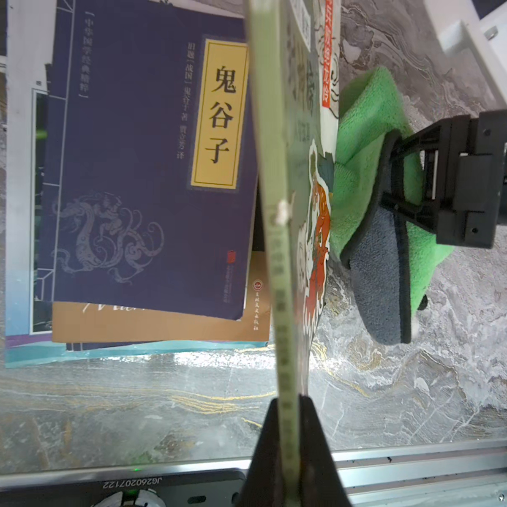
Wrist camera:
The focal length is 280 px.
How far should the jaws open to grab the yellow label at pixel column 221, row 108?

Around 2.9 centimeters, I'd say.

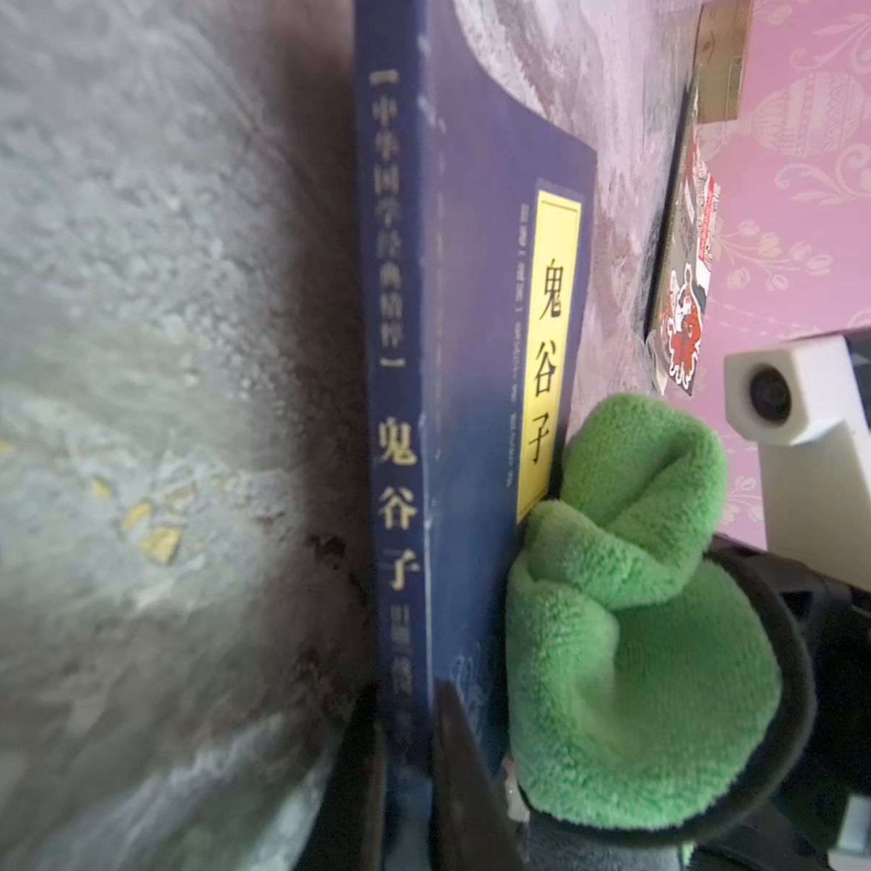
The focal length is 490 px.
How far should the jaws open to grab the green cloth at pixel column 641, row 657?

Around 6.3 centimeters, I'd say.

